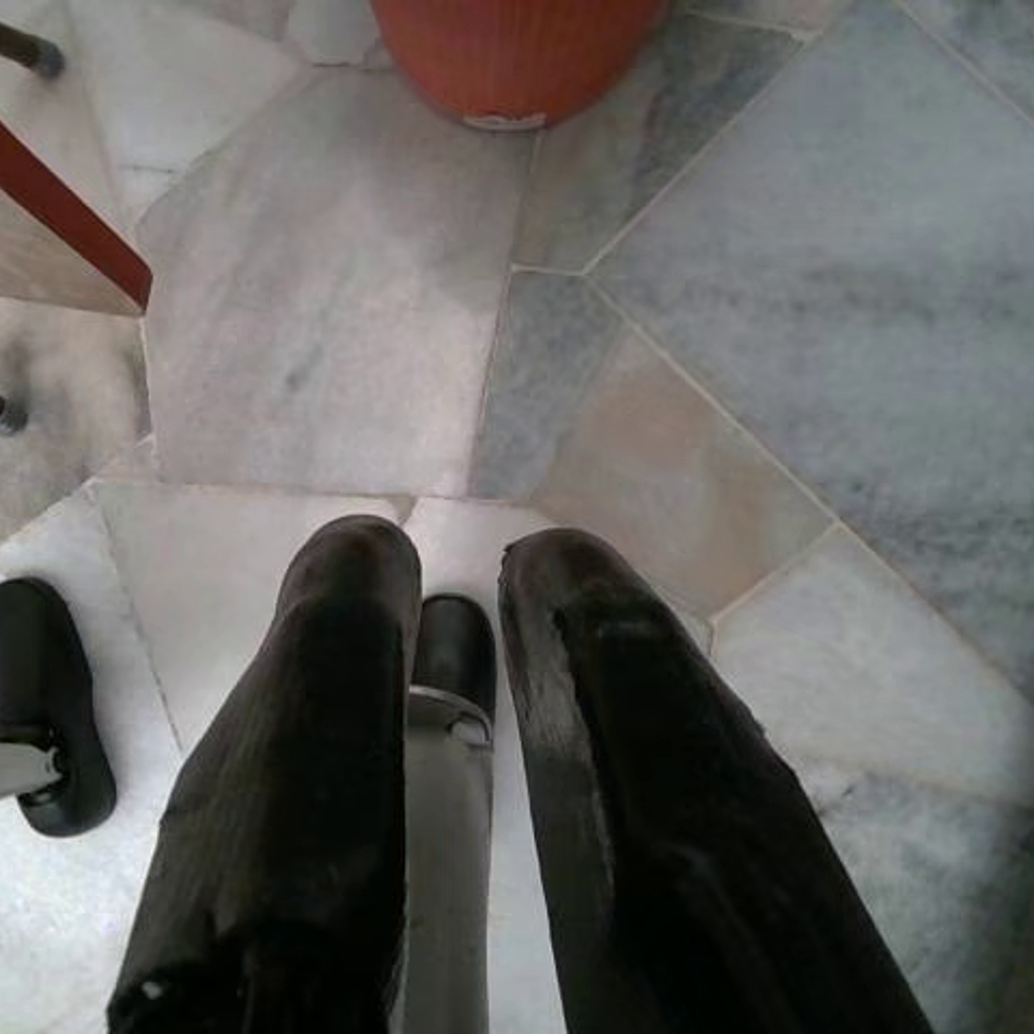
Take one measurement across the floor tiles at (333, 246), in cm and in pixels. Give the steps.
Actual size: about 32.3 cm
Edge pixels: (317, 489), (346, 70)
Size in pixels = sqrt((346 - 317)^2 + (489 - 70)^2) = 420 px
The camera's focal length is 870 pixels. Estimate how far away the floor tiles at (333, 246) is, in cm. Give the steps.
Depth = focal length * actual size / size in pixels = 870 * 32.3 / 420 = 66.9 cm
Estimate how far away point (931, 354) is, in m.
0.63
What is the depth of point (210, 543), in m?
0.67
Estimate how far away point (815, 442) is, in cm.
63.5
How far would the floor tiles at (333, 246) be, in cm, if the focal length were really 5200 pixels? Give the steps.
Depth = focal length * actual size / size in pixels = 5200 * 32.3 / 420 = 399.9 cm
